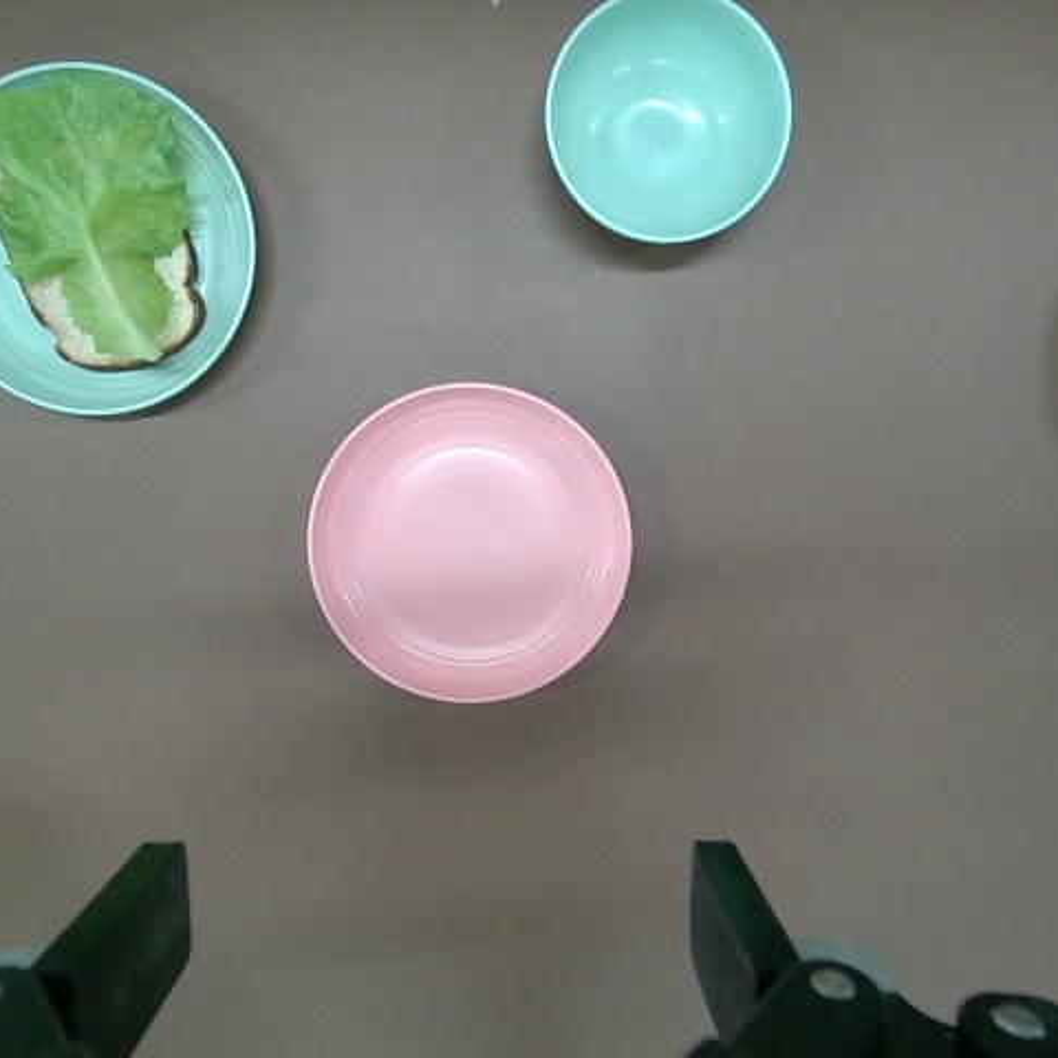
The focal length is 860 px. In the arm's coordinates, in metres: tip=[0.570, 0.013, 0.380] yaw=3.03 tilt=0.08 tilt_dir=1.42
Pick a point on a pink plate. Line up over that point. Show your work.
Pink plate: at (472, 519)
Where the gripper would land: (481, 536)
Offset right in the picture ≈ -0.005 m
Offset up in the picture ≈ 0.010 m
Picture right, in the arm's axes = (cos(yaw), sin(yaw)) = (cos(3.03), sin(3.03)) = (-0.994, 0.111)
Picture up, in the arm's axes = (-sin(yaw), cos(yaw)) = (-0.111, -0.994)
Move = offset right × picture right + offset up × picture up = -0.005 × (-0.994, 0.111) + 0.010 × (-0.111, -0.994) = (0.004, -0.010) m
Target = tip + move = (0.570, 0.013) + (0.004, -0.010) = (0.574, 0.003) m
Length of the move = √(0.004² + (-0.010)²) = 0.011 m
Lined up before moving (within 0.02 m)? 0.011 < 0.02, so yes
